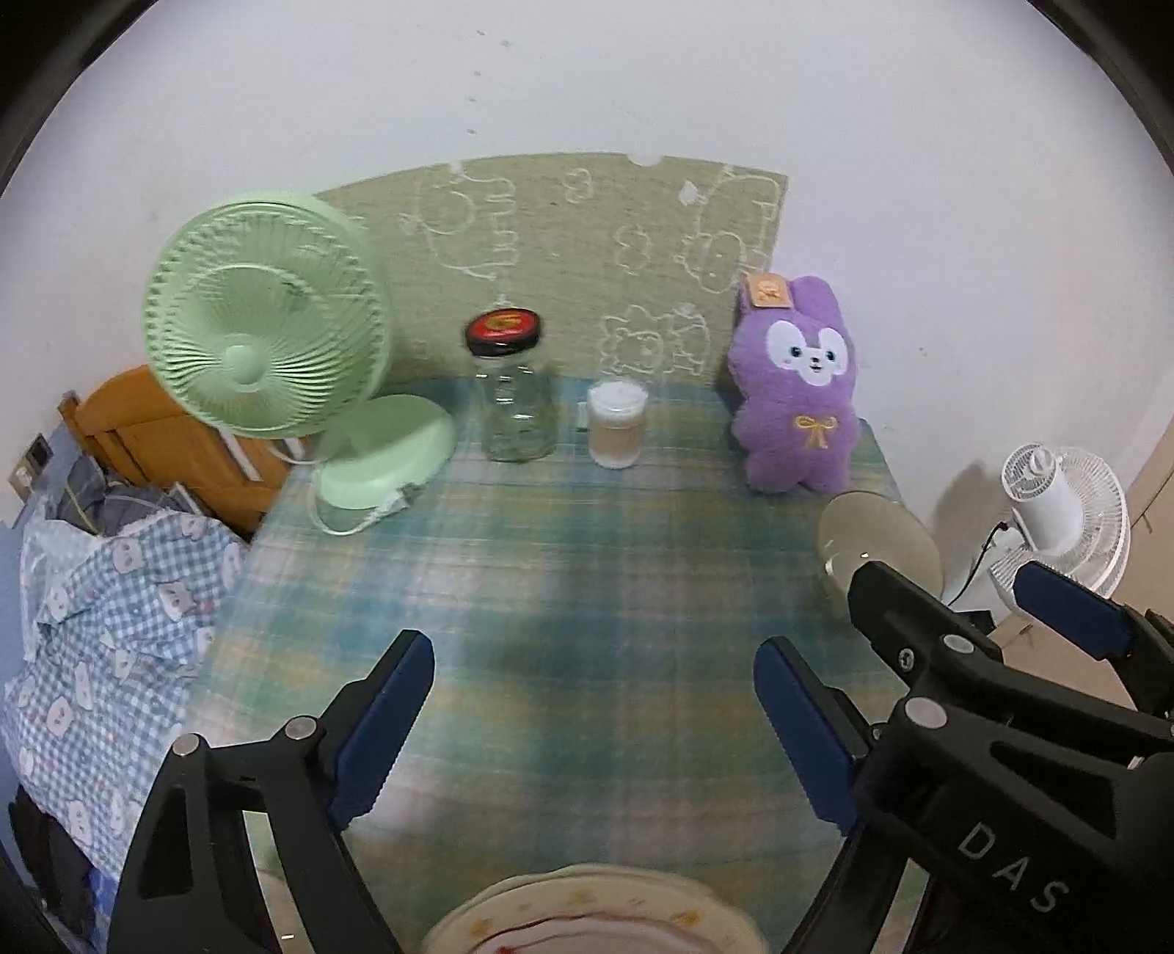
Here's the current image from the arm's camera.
Would a depth camera at this viewpoint give the plaid-covered worktop seen at <557, 573> a greater depth reading than the green desk fan seen at <271, 315>?
A. no
B. yes
B. yes
To carry something from the plaid-covered worktop seen at <557, 573> over to the green desk fan seen at <271, 315>, which direction in the camera image does the arm travel, left or right?
A. left
B. right
A. left
Imagine looking back at the camera from the far side of the scene. Would the green desk fan seen at <271, 315> be on your left or right compared to the plaid-covered worktop seen at <557, 573>?
A. left
B. right
B. right
